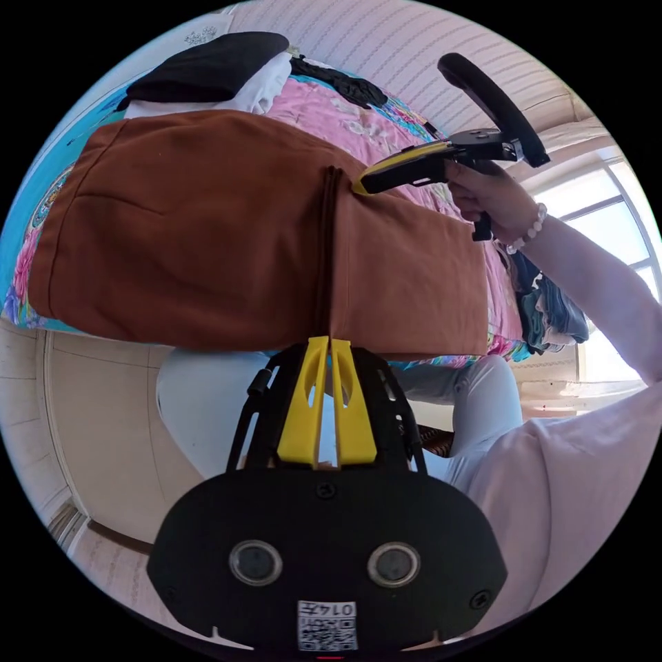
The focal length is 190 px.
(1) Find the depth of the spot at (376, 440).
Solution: 6.5 cm.
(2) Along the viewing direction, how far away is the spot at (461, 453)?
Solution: 30.1 cm.
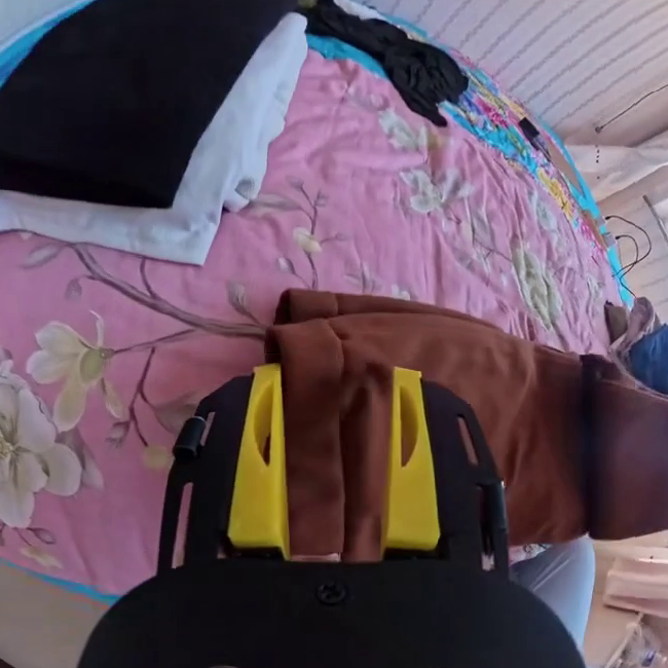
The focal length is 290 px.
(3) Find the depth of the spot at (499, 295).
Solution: 41.8 cm.
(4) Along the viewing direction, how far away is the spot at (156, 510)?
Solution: 16.9 cm.
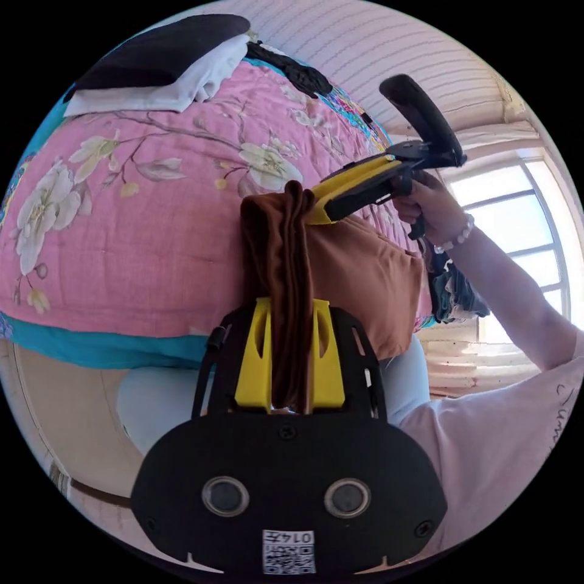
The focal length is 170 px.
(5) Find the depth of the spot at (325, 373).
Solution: 7.1 cm.
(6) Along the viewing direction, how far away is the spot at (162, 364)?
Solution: 16.6 cm.
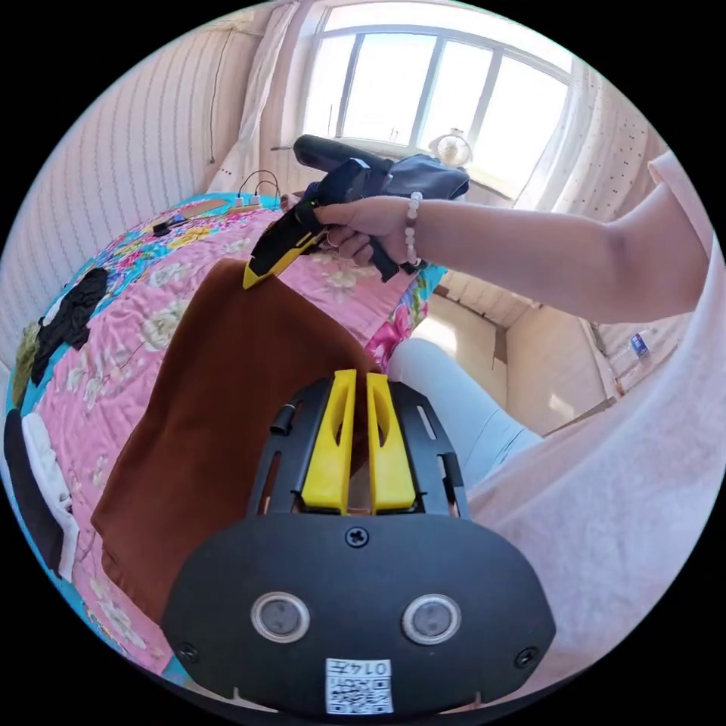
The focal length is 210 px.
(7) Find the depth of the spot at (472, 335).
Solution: 149.7 cm.
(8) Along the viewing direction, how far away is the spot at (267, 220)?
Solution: 77.8 cm.
